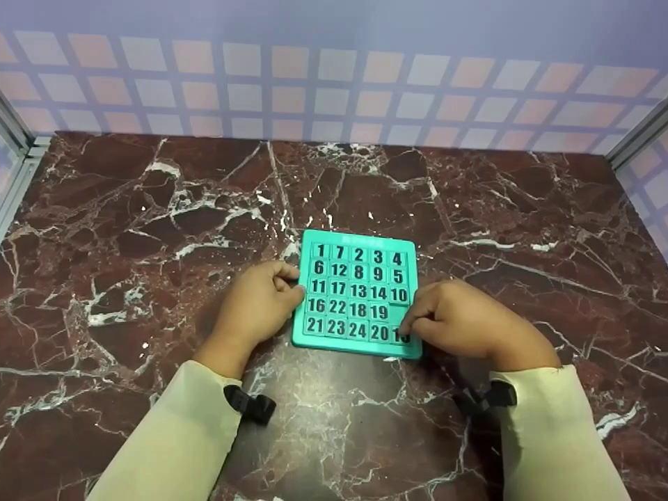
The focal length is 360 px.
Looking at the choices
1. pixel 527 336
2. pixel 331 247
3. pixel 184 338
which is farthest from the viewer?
pixel 331 247

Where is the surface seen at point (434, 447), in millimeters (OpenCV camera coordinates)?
(127, 250, 471)

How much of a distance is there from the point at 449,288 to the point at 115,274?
1.557ft

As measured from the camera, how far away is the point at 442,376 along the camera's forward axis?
52.0cm

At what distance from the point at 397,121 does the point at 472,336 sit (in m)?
0.457

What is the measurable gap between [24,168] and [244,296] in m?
0.530

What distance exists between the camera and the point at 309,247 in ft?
1.925

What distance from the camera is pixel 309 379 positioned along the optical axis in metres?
0.488

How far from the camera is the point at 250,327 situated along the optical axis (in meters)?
0.433

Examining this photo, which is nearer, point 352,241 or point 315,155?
point 352,241

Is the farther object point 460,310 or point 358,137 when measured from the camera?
point 358,137

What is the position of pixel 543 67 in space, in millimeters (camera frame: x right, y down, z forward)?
(353, -309, 654)

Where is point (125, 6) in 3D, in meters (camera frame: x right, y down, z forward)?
(-0.296, -0.346, 0.503)

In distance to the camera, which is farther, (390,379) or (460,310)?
(390,379)

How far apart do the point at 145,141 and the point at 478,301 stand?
2.076ft

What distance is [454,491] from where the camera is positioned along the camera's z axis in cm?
44.7

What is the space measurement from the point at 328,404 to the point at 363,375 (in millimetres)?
64

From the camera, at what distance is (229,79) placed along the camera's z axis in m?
0.618

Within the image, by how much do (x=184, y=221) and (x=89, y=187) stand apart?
7.06 inches

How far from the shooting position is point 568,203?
73.1 centimetres

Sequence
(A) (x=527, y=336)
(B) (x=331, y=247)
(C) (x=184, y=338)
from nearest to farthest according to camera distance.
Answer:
(A) (x=527, y=336), (C) (x=184, y=338), (B) (x=331, y=247)

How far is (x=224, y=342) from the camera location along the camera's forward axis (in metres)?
0.414

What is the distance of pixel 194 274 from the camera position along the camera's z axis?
0.545 metres
